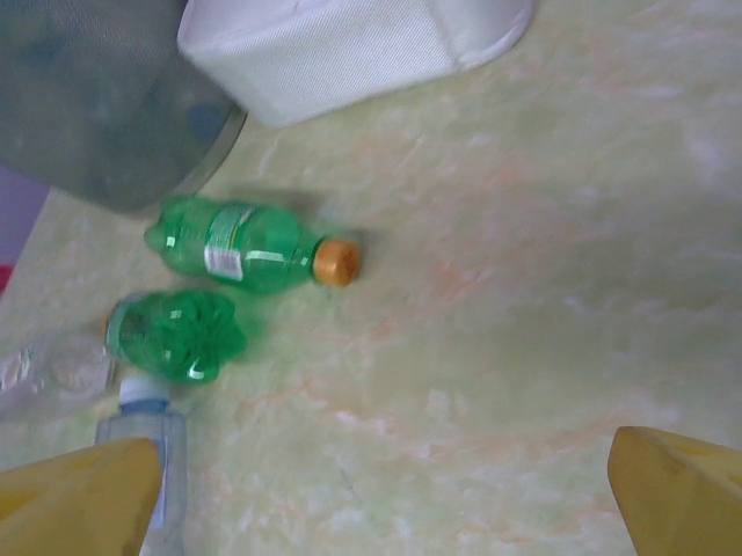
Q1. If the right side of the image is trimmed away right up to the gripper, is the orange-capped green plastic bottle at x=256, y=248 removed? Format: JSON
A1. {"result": "no"}

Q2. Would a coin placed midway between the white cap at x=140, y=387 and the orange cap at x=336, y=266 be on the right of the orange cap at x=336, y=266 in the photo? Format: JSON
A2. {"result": "no"}

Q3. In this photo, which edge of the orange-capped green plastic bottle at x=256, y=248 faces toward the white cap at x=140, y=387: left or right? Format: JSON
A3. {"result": "left"}

